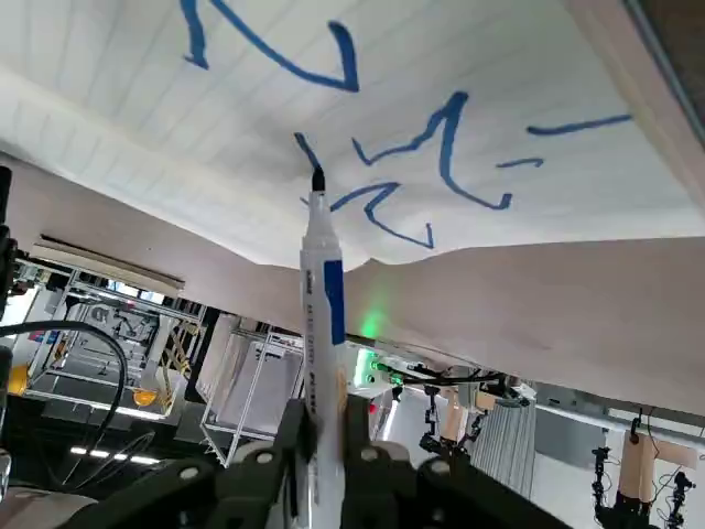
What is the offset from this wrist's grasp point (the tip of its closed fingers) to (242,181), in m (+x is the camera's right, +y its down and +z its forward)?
(-0.036, -0.088, 0.014)

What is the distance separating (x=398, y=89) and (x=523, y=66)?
0.03 meters

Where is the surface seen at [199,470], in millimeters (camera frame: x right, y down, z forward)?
(-38, 50, 104)

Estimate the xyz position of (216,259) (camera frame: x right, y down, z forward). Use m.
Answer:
(-0.142, -0.007, 0.441)

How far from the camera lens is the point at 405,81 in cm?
9.1

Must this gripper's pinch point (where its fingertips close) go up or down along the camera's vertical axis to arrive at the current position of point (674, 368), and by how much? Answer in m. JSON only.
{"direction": "down", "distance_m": 0.024}

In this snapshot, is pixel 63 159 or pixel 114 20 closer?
pixel 114 20

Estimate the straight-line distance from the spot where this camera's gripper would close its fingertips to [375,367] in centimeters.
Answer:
72.7

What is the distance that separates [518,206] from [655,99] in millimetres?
52

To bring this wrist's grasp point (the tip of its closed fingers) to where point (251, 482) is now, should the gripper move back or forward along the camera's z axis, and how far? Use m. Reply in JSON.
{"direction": "back", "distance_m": 0.058}

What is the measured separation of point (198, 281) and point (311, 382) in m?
0.59

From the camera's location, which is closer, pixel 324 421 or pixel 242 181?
pixel 324 421

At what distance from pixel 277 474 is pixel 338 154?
0.295 ft

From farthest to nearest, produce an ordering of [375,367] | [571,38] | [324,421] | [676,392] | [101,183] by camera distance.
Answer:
[375,367] → [676,392] → [101,183] → [324,421] → [571,38]

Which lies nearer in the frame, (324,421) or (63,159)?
(324,421)

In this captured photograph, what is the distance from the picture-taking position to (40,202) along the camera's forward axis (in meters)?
0.41

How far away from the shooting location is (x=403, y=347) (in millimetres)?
825

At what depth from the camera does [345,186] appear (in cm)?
15.1

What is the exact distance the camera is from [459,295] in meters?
0.30

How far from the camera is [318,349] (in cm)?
13.3

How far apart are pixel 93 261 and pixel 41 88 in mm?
636

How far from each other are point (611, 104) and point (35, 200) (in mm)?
481

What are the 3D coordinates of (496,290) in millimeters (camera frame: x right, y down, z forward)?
(86, 14, 257)

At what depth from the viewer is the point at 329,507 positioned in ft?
0.47

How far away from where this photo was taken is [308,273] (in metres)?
0.13

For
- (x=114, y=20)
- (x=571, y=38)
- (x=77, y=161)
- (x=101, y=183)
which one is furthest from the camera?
(x=101, y=183)

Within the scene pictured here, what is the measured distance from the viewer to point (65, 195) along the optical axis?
351mm
